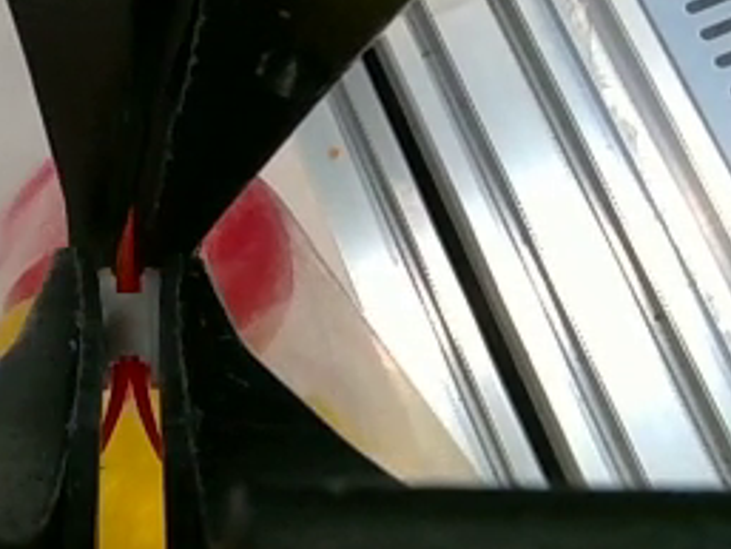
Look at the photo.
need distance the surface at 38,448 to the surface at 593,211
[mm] 334 mm
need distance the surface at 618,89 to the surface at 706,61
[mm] 32 mm
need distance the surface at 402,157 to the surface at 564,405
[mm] 100 mm
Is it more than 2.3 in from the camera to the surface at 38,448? yes
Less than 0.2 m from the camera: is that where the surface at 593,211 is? no
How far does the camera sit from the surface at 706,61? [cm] 40.9 cm
